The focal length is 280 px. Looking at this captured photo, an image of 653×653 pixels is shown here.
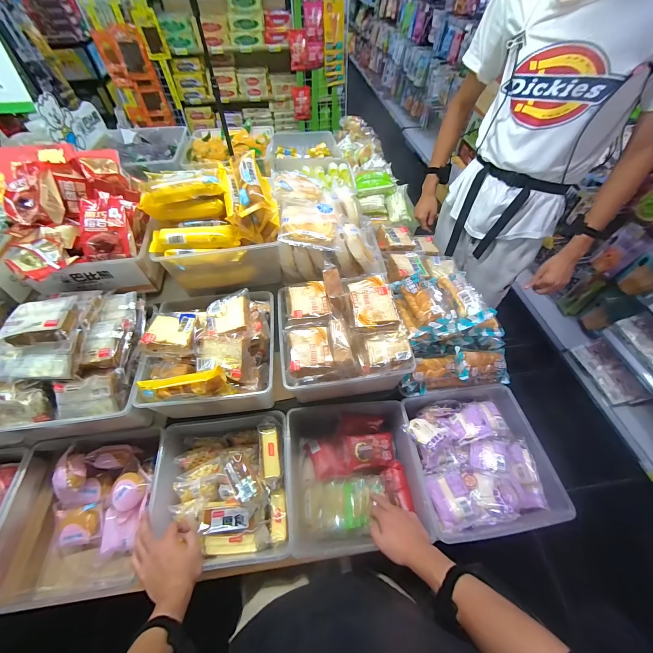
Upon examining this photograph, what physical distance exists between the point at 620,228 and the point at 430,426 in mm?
1708

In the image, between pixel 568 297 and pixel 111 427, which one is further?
pixel 568 297

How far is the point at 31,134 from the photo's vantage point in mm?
1104

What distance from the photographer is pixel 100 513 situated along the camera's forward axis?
69.9cm

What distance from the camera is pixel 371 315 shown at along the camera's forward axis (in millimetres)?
640

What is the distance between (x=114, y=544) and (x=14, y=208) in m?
0.798

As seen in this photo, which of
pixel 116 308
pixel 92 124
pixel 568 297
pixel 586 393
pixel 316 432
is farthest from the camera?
pixel 568 297

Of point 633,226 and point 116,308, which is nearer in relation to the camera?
point 116,308

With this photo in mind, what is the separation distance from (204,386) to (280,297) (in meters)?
0.295

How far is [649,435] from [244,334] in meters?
2.126

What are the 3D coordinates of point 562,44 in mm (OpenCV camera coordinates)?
(548, -655, 661)

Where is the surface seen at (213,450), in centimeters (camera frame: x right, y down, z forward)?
(-28.9, 31.6, 72.4)

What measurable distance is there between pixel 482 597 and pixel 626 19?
3.664 feet

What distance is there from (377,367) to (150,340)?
0.497 metres

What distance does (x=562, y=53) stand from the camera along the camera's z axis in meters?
0.667

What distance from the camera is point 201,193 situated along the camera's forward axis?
67.4 centimetres

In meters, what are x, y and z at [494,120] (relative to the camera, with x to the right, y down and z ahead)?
(0.482, -0.589, 0.815)

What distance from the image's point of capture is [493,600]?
394mm

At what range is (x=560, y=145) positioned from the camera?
743 millimetres

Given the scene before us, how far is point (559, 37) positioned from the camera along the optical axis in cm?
65.9

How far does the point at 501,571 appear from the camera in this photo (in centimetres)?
140.0

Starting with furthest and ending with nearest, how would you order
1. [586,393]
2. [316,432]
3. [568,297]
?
[568,297] > [586,393] > [316,432]

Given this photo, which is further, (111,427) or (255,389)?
(111,427)
